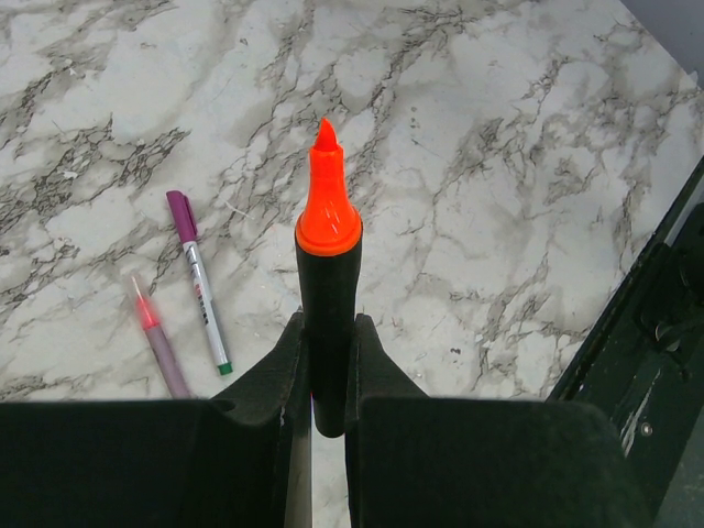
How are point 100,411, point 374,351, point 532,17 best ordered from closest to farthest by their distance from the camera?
point 100,411 < point 374,351 < point 532,17

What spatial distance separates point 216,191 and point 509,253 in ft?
0.885

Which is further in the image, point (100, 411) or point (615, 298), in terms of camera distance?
point (615, 298)

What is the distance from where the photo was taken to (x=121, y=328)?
0.298 meters

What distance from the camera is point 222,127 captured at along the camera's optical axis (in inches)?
14.01

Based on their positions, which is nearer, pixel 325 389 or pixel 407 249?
pixel 325 389

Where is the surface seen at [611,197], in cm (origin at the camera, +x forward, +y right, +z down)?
(46.6, 27.9, -7.9)

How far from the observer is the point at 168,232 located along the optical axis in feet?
1.059

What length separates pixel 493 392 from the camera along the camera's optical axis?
369 mm

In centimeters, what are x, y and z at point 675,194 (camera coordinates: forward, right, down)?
(49.9, 37.5, -8.8)

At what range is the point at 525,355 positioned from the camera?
15.23 inches

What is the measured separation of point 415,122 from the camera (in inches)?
16.29

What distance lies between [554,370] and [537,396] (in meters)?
0.032

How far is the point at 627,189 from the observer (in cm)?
47.6

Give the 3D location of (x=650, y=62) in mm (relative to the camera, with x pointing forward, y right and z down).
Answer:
(545, 377, -265)

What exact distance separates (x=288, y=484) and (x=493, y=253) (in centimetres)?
37.3

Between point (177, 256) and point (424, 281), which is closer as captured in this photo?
point (177, 256)

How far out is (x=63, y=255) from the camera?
0.298m

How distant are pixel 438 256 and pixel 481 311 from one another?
62 millimetres

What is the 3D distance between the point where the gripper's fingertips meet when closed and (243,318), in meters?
0.192

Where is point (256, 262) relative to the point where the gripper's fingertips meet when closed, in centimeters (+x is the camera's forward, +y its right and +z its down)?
(18.8, -7.0, -2.4)

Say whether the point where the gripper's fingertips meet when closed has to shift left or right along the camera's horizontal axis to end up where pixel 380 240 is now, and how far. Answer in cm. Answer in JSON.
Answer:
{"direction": "right", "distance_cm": 2.8}

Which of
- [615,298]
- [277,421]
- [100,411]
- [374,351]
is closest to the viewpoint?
[100,411]

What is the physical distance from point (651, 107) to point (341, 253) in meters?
0.593

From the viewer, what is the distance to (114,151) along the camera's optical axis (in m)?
0.326

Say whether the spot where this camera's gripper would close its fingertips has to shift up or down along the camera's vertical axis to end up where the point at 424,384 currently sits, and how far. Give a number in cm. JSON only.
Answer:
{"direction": "down", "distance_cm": 7.5}

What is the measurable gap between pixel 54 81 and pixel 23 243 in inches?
5.09
